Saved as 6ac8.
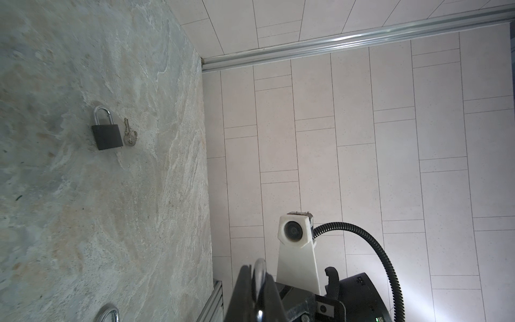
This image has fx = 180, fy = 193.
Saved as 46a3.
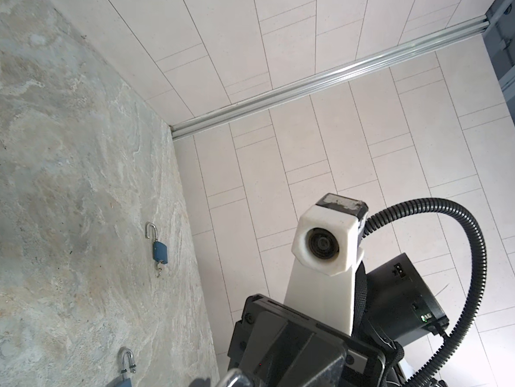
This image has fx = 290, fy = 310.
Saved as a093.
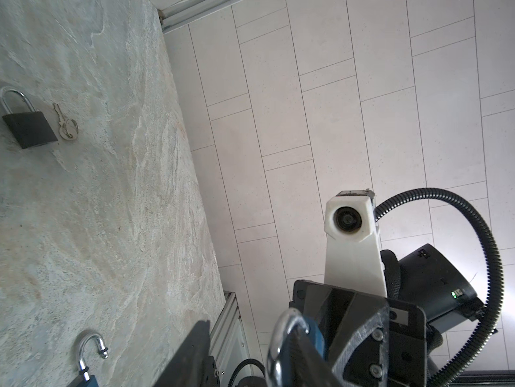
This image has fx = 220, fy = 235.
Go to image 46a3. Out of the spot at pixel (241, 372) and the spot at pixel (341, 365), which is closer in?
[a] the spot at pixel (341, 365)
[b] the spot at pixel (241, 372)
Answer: [b] the spot at pixel (241, 372)
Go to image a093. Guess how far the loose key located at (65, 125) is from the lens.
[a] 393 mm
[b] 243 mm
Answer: [b] 243 mm
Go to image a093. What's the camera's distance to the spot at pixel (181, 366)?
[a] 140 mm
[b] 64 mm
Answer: [b] 64 mm
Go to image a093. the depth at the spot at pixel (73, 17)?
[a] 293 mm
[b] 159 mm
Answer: [a] 293 mm
